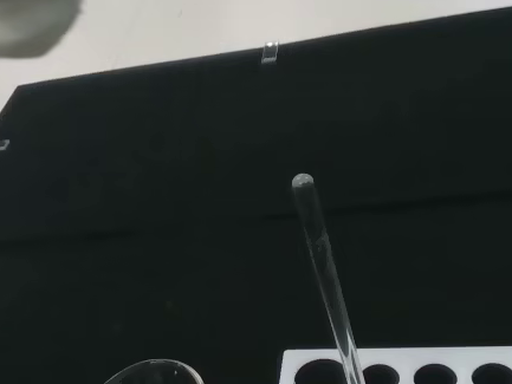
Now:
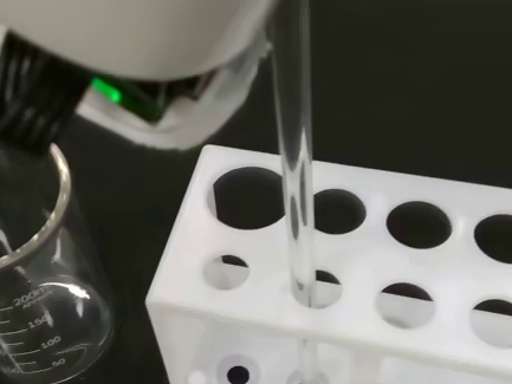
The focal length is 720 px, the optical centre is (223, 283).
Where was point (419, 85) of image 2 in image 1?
[421, 279]
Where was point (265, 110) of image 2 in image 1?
[314, 315]
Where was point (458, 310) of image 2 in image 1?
out of view
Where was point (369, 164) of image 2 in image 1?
[398, 341]
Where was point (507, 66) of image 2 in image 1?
[483, 255]
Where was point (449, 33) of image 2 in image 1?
[435, 238]
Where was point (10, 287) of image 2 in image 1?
out of view
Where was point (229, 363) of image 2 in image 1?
out of view
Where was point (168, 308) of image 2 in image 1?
out of view
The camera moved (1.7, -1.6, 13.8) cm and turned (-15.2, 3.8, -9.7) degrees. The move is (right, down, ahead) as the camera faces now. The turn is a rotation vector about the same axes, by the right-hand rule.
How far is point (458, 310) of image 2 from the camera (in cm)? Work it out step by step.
In image 1: out of view, so can't triangulate
Estimated depth ~ 22.5 cm
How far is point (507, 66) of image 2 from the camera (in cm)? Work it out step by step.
In image 1: (483, 255)
Lens distortion: small
With the camera's turn undone = (483, 255) rotated by (15.2, -3.8, 9.7) degrees = (456, 103)
Parallax in x = 456 - 507 = -51 px
Pixels from centre = 456 - 223 = 233 px
Depth = (focal length * move right - pixels from centre * move ahead) / parallax = (720 * 1.7 - 233 * 13.8) / (-51) = (1224 - 3215.4) / (-51) = -1991.4 / (-51) = 39.0 cm
